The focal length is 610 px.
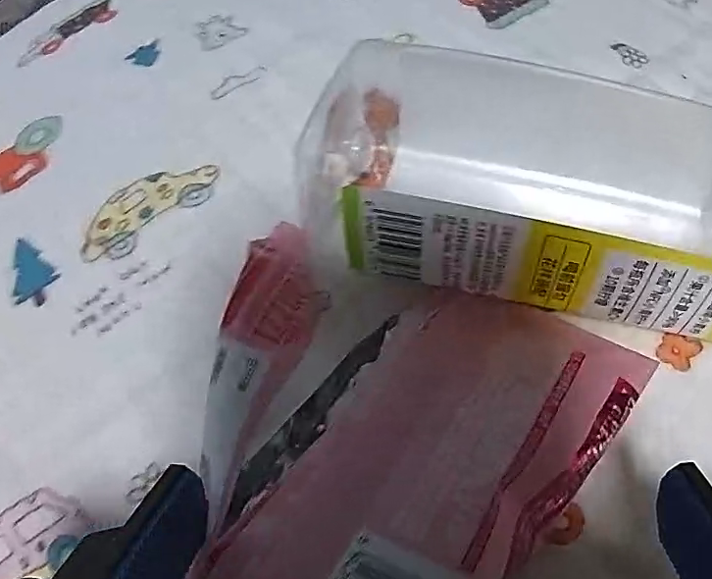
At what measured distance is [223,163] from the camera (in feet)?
0.63

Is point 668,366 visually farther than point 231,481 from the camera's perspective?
Yes

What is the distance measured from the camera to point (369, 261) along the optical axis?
14.0 centimetres

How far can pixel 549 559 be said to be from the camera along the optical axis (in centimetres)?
12.1

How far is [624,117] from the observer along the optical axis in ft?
0.42

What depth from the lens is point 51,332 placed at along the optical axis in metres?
0.17

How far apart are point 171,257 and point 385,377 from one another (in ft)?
0.27

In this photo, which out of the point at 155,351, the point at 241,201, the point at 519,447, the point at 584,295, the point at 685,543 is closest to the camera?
the point at 685,543

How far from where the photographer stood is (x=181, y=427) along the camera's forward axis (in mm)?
147

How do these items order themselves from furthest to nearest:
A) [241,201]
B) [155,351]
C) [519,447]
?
[241,201] → [155,351] → [519,447]

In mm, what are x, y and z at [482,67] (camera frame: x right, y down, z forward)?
(30, -56, 142)

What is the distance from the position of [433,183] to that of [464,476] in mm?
58

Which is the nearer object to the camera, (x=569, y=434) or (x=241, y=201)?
(x=569, y=434)

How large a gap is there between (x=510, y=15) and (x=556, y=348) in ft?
0.52

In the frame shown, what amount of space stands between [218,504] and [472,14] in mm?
204

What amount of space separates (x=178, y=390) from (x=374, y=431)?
6.1 centimetres

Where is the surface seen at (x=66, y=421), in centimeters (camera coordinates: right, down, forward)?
(-8.1, 3.6, 15.2)

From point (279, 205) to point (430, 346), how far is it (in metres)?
0.07

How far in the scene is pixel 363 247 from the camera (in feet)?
0.45

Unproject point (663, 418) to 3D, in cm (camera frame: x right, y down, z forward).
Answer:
(7.6, 3.2, 13.4)

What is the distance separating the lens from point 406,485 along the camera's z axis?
108 millimetres

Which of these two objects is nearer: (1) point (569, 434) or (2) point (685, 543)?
(2) point (685, 543)

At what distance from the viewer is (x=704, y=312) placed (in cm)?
12.6
